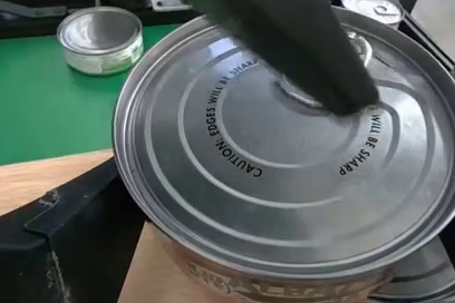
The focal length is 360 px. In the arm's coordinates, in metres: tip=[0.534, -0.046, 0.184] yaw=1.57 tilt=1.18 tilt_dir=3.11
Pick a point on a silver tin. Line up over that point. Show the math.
Silver tin: pixel (296, 162)
Spot straight below the gripper: (294, 165)
Offset right in the image: about -0.005 m
Offset up in the image: about -0.018 m
Image right, in the arm's axes = (cos(yaw), sin(yaw)) = (cos(1.57), sin(1.57)) = (0.001, 1.000)
Image up, in the arm's axes = (-sin(yaw), cos(yaw)) = (-1.000, 0.001)
Move = offset right * image right + offset up * image up = -0.005 * (0.001, 1.000) + (-0.018) * (-1.000, 0.001) = (0.018, -0.005) m
Target = tip + move = (0.534, -0.046) + (0.018, -0.005) = (0.552, -0.051) m
Length of the move = sqrt(0.018^2 + (-0.005)^2) = 0.019 m
Lined up already (within 0.02 m)? 0.019 < 0.02, so yes
